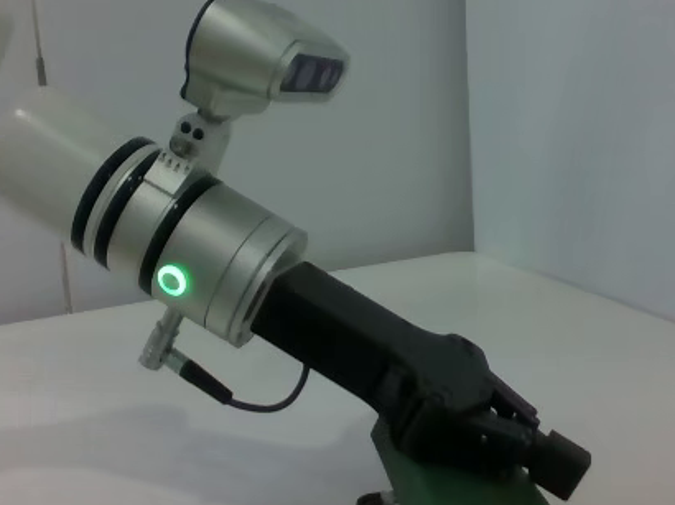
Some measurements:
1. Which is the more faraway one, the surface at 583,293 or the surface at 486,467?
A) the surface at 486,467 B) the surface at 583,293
B)
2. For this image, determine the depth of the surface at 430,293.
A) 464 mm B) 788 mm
B)
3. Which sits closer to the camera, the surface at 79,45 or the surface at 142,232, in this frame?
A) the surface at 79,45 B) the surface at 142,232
B)
